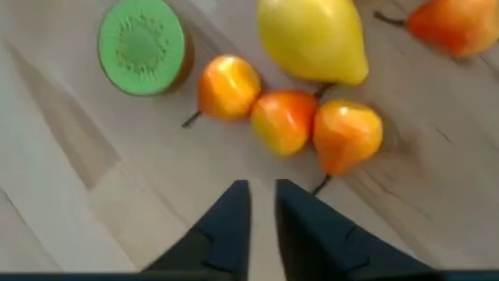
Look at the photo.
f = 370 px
In the left-right direction, how far is the small orange pear-shaped fruit at (346,122) from the fingers in cm?
Answer: Right: 3.9cm.
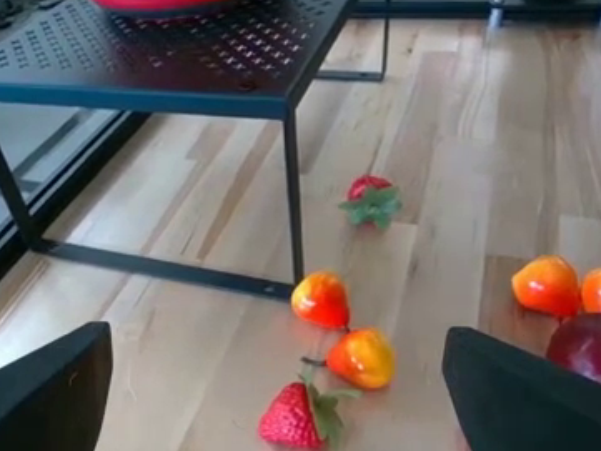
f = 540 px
In the left-right direction, how far is the strawberry at (300,425) from the fingers in cm?
Answer: Right: 2.0cm.
